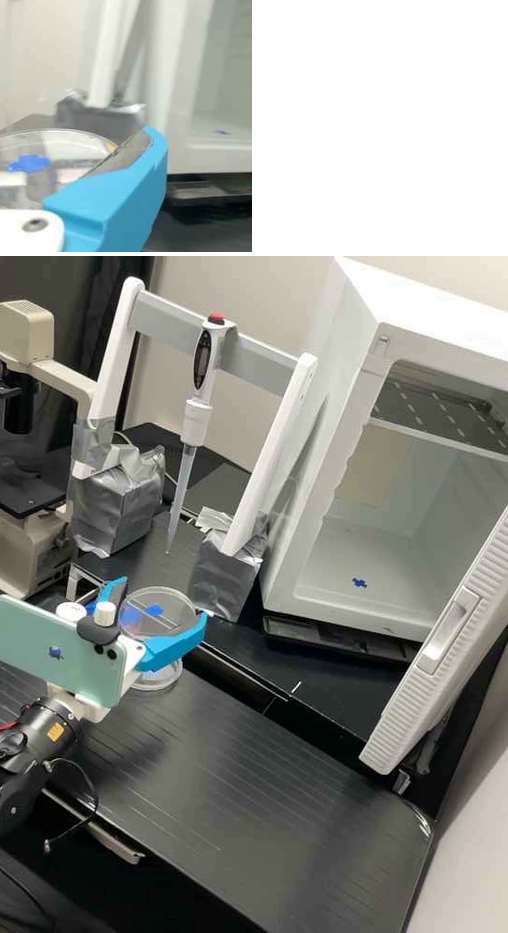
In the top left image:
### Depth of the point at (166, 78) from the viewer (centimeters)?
The depth is 37.9 cm.

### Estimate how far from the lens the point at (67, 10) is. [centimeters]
Looks like 125.3 cm.

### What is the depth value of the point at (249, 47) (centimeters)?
Around 65.2 cm.

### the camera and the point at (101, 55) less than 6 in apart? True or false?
False.

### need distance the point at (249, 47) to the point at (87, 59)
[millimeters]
approx 323 mm

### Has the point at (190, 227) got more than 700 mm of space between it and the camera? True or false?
False.

